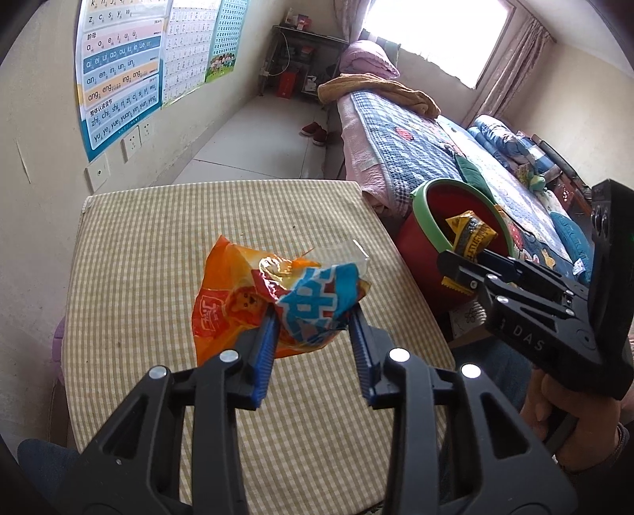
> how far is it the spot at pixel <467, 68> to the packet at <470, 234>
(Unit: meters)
3.085 meters
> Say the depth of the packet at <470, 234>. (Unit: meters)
0.152 meters
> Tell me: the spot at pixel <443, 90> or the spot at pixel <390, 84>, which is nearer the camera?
the spot at pixel <390, 84>
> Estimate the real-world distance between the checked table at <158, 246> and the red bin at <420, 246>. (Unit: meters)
0.406 meters
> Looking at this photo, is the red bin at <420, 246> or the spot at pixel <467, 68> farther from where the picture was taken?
the spot at pixel <467, 68>
